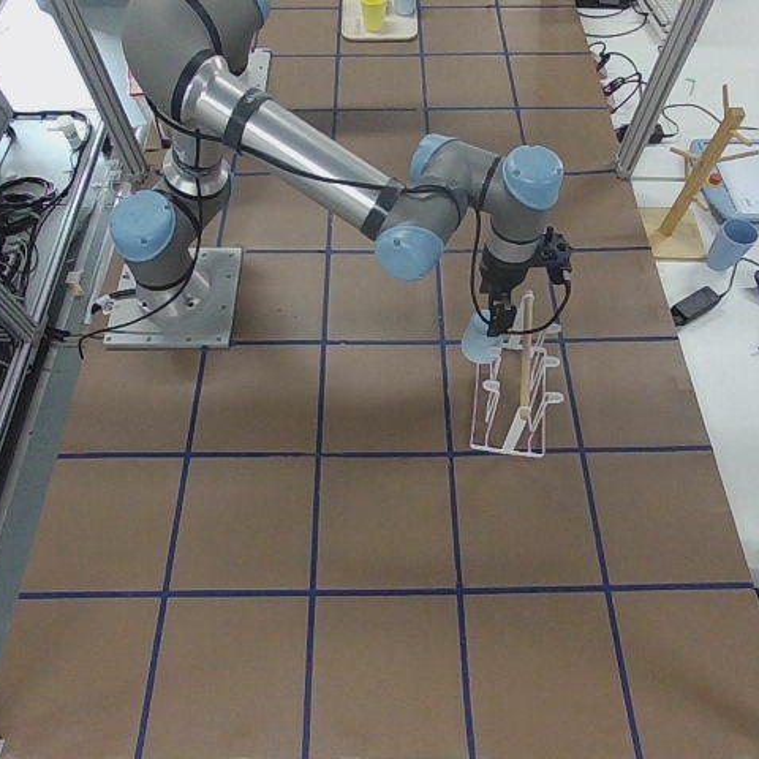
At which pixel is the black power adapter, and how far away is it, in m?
(706, 298), 1.298 m
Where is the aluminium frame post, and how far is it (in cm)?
(664, 86), 119.6 cm
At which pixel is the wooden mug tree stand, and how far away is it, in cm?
(679, 230), 139.8 cm
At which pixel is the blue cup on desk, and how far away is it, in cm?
(736, 236), 130.1 cm
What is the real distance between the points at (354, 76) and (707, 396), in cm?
120.9
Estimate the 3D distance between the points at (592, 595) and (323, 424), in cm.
53.8
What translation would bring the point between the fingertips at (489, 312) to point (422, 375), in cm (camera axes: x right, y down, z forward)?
-10.5, 11.0, 13.6
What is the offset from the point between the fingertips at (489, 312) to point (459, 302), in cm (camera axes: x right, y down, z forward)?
-2.2, -4.2, 21.9
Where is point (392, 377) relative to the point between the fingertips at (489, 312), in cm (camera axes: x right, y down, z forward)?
-16.4, 11.3, 13.4
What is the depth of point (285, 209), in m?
1.363
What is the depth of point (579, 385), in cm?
112.7
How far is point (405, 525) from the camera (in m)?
0.998
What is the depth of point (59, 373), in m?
2.057
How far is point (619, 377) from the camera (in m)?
1.133
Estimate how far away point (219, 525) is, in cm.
100.0
